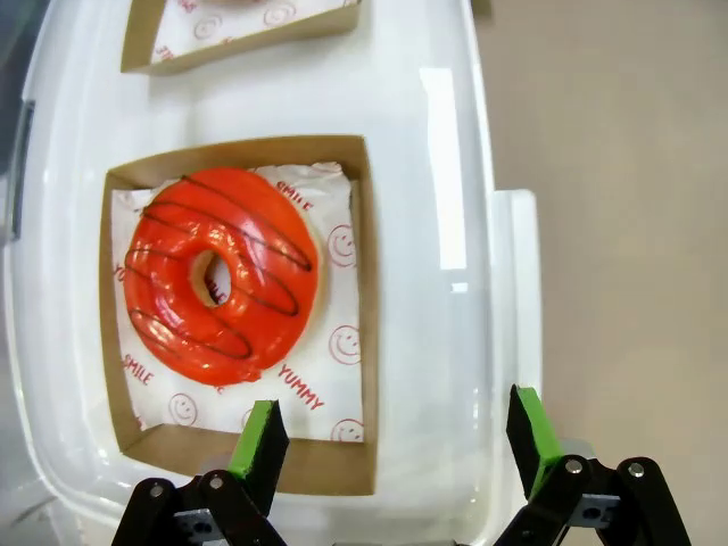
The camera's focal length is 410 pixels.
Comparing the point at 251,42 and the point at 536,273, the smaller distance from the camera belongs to the point at 536,273.
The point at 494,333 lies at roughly 153 mm from the camera.
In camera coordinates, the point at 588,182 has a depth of 170 mm.
